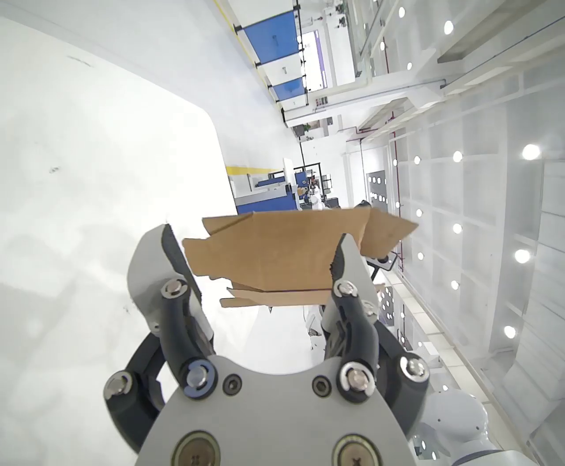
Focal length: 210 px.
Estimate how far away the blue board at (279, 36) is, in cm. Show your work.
True size: about 85.4 cm
Edges: (252, 46), (296, 31)
Apparent size = sqrt((296 - 252)^2 + (46 - 31)^2) = 46 px
Distance = focal length * true size / apparent size = 210 * 85.4 / 46 = 389.9 cm
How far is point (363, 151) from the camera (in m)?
8.186
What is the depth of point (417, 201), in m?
8.492
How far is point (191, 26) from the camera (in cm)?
193.1
